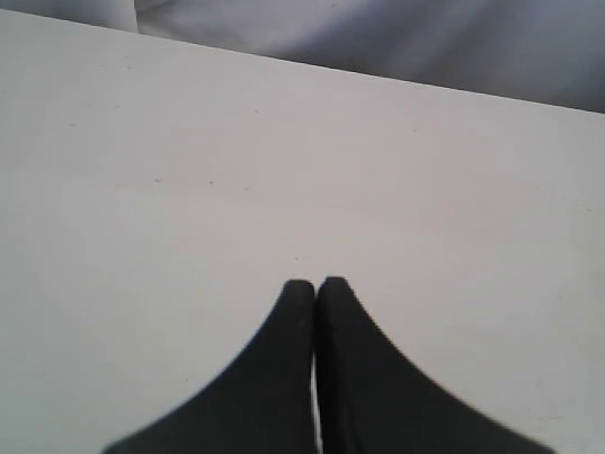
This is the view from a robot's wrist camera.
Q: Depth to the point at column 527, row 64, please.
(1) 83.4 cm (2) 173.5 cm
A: 1
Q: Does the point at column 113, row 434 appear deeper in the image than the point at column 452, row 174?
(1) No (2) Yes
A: 1
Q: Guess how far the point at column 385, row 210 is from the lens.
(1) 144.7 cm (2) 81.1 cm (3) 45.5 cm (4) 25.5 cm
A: 3
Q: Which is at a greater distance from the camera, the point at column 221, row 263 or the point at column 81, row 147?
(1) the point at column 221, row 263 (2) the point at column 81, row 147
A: 2
